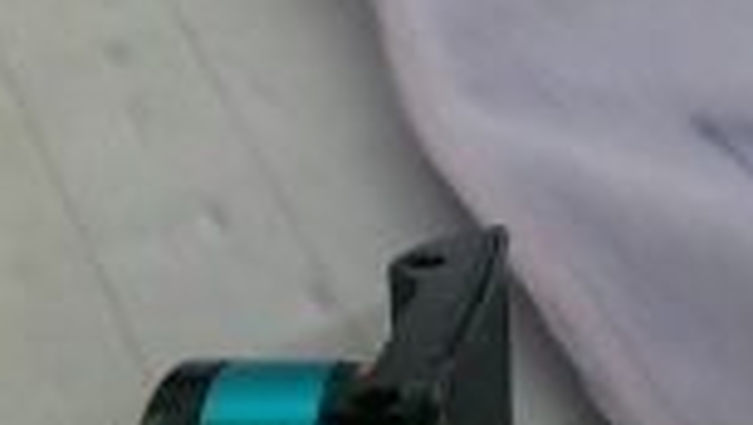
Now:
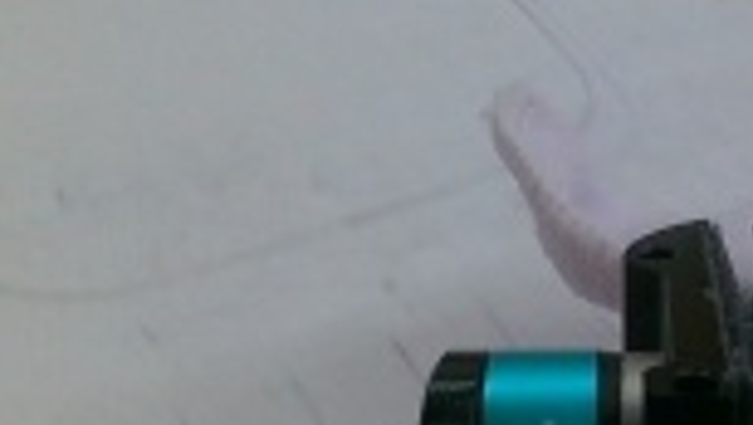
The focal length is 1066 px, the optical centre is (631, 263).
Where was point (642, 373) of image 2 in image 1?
on the gripper
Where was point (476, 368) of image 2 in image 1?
on the gripper
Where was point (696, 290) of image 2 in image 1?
on the gripper
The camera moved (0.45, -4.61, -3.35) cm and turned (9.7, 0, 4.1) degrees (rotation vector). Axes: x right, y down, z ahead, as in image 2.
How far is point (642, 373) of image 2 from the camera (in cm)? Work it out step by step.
In image 1: it moves with the camera, so can't triangulate
Depth ≈ 8.6 cm
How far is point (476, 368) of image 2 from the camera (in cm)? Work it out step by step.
In image 1: it moves with the camera, so can't triangulate
Depth ≈ 8.8 cm
